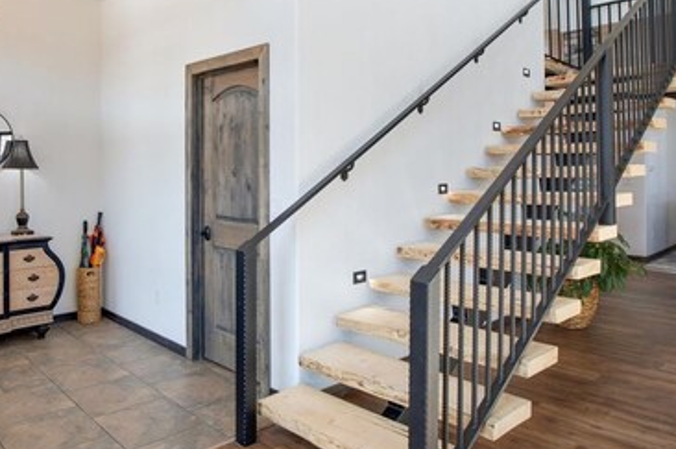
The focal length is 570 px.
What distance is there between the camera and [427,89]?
399cm

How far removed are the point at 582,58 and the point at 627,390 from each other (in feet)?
13.9

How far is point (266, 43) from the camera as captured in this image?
3269 millimetres

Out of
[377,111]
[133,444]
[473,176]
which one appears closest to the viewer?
[133,444]

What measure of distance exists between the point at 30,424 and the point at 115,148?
8.58 ft

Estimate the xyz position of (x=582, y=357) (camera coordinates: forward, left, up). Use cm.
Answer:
(432, -175, -93)

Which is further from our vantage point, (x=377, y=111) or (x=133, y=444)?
(x=377, y=111)

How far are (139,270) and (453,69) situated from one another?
9.86 ft

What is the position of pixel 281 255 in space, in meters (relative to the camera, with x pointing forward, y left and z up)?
(3.27, 0.32, -0.17)

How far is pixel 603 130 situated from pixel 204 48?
8.46 feet

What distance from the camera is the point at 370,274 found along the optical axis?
3626mm

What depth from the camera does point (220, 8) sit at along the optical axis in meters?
3.65

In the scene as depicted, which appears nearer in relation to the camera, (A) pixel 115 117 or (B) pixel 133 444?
(B) pixel 133 444

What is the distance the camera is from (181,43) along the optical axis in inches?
160

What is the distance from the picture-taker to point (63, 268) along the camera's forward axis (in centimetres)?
485

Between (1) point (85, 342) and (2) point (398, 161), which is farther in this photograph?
(1) point (85, 342)

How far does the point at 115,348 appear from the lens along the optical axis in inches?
175

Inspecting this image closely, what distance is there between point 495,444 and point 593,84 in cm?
205

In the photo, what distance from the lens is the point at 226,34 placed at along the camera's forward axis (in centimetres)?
360

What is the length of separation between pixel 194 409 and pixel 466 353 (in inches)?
62.4

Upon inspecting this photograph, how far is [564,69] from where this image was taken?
628 cm

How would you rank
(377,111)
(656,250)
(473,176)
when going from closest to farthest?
(377,111) → (473,176) → (656,250)

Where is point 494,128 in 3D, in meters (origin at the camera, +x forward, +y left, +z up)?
(4.82, -1.31, 0.83)
